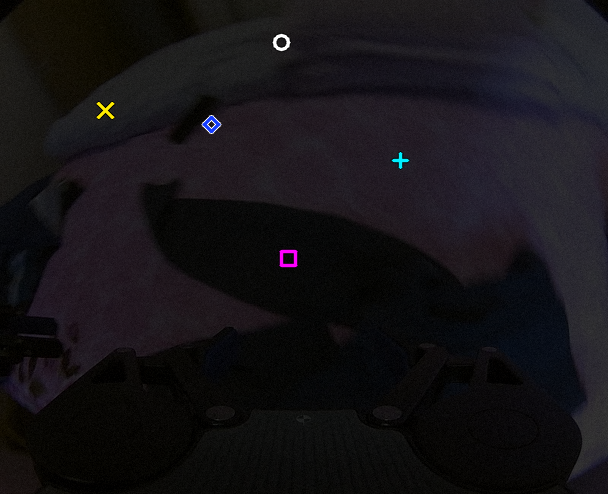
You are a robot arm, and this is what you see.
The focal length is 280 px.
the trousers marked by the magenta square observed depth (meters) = 0.383
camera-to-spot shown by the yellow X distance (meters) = 0.579
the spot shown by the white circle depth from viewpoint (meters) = 0.459
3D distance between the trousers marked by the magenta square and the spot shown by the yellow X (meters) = 0.709
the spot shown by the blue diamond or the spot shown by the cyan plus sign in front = spot shown by the cyan plus sign
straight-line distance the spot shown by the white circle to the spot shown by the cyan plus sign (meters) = 0.353
